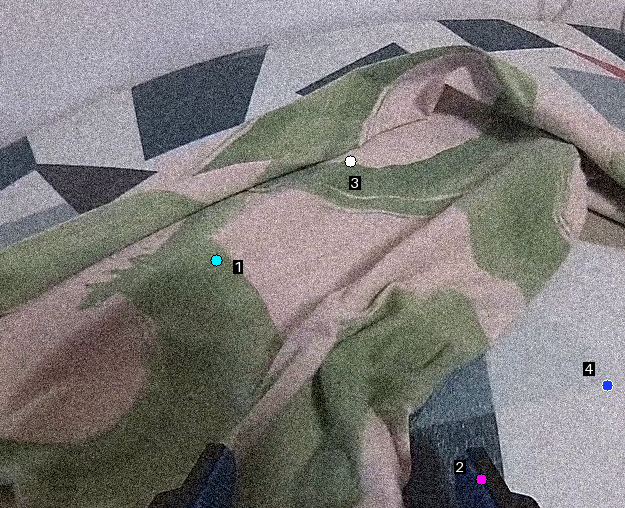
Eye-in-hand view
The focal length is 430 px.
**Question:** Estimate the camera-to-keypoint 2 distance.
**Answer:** 7.9 centimeters

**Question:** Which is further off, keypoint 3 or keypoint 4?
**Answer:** Keypoint 3

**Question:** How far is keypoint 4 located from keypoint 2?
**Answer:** 8.0 centimeters

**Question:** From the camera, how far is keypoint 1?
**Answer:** 15.0 centimeters

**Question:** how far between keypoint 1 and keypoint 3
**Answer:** 7.6 centimeters

